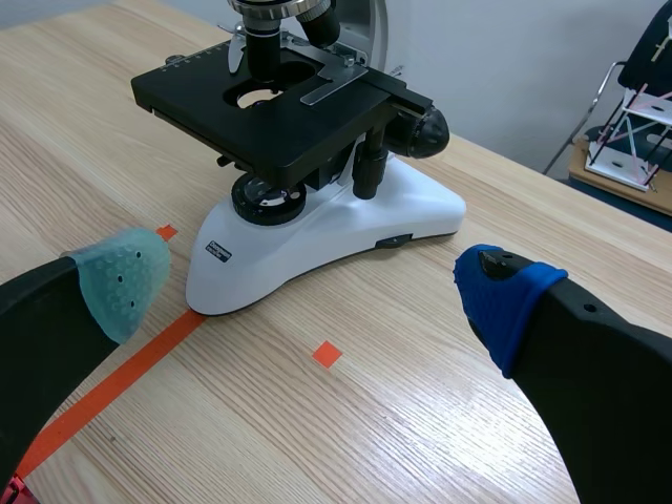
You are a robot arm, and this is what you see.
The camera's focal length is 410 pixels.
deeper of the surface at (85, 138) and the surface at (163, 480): The surface at (85, 138)
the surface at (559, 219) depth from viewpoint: 20 inches
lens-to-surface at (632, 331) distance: 3 inches
